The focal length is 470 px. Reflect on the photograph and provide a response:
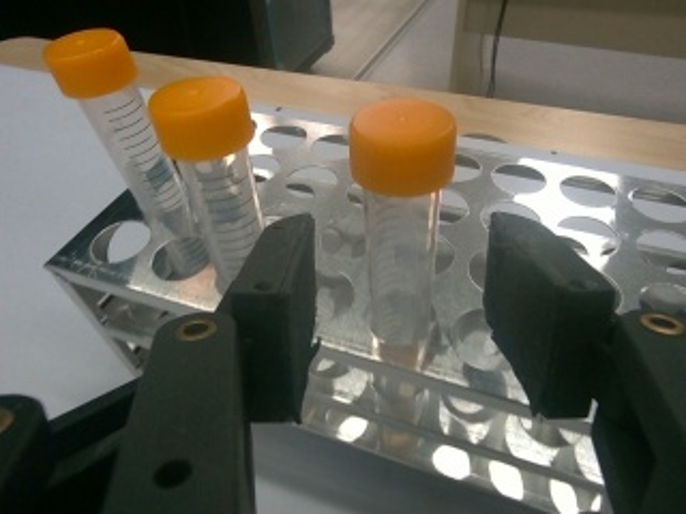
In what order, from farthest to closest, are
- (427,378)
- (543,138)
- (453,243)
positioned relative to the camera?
(543,138) > (453,243) > (427,378)

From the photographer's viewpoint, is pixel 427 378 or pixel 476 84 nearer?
pixel 427 378

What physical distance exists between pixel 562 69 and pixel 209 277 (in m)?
2.18

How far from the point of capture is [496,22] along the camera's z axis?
130.2cm

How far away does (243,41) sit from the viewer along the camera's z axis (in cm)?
142.8

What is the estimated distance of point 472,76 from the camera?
145.1 centimetres

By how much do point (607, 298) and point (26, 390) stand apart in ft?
0.73

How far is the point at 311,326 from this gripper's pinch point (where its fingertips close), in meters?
0.03

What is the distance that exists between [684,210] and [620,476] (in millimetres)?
120

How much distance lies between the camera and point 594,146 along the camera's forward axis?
13.12 inches

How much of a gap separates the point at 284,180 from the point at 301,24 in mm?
1739

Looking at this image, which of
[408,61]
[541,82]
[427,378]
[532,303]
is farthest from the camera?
[408,61]

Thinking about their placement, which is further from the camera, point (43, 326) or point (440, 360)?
point (43, 326)

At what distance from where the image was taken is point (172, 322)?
0.07 meters

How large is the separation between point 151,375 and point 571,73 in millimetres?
2208

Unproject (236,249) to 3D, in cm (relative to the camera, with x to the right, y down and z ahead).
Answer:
(-2.7, -0.2, 12.3)

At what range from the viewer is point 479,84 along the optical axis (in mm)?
1462

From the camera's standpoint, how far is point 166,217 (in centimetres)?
15.9

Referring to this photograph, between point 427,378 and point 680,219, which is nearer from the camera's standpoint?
point 427,378

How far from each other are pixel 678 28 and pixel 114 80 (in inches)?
57.28

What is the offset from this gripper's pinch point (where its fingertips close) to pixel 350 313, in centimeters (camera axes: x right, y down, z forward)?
(-1.3, 0.9, 1.5)

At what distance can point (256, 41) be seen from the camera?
1436 millimetres

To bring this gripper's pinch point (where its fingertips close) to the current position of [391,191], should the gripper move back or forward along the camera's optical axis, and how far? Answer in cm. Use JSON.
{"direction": "back", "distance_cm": 2.3}

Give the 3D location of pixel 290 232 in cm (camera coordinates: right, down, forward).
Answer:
(-1.0, -0.5, 9.5)

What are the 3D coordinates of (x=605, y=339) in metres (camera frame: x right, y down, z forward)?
(0.042, 0.013, 0.072)

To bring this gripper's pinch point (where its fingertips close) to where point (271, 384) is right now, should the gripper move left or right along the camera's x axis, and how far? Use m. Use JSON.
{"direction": "left", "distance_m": 0.027}

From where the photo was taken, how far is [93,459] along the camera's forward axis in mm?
65
